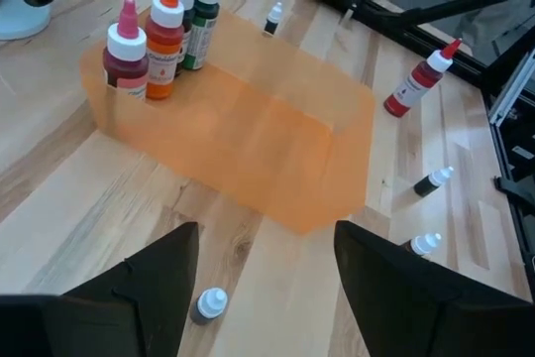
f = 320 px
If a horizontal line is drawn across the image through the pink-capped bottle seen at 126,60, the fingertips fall below it.
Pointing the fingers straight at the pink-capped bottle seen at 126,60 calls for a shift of 9.5 centimeters to the left and 5.9 centimeters up.
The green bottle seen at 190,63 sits 31.5 centimeters from the gripper's fingertips.
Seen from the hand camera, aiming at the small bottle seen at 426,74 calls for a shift up.
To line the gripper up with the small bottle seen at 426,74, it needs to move 23.8 centimeters to the right.
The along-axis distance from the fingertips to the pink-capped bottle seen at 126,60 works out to 15.8 centimeters.
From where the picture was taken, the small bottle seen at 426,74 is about 42.5 centimeters away.
